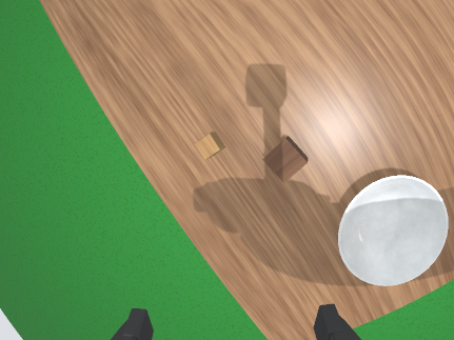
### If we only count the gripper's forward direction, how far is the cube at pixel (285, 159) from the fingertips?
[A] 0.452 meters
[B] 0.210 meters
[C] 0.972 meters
B

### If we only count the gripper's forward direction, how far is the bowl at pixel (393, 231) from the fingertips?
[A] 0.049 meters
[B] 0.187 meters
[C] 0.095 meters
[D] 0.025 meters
B

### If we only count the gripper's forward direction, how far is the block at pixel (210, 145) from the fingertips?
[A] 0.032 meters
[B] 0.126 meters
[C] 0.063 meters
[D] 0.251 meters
D

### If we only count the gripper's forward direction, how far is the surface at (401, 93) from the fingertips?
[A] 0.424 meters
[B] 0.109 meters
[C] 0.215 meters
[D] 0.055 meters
C

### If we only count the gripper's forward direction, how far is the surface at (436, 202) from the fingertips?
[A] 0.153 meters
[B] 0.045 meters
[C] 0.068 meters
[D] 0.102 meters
A

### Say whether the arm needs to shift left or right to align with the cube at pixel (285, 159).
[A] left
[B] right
B

